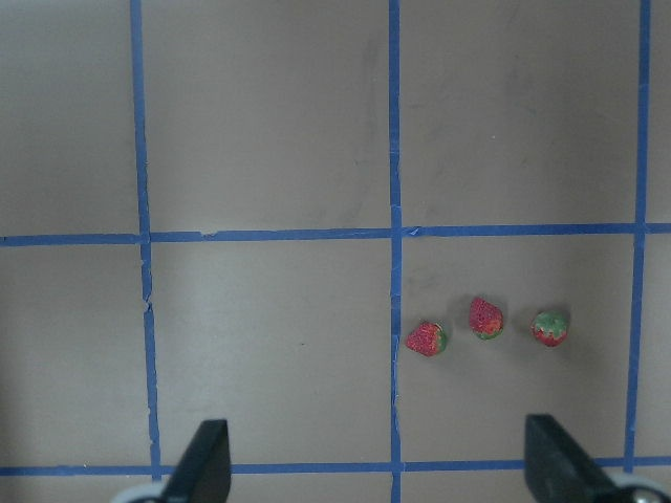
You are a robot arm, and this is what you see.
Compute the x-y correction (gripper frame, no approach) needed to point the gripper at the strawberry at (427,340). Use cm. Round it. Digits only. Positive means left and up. -7, -5
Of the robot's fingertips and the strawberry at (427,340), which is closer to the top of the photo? the strawberry at (427,340)
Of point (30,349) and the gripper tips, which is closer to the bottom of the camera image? the gripper tips
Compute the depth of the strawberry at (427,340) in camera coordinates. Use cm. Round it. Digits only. 45
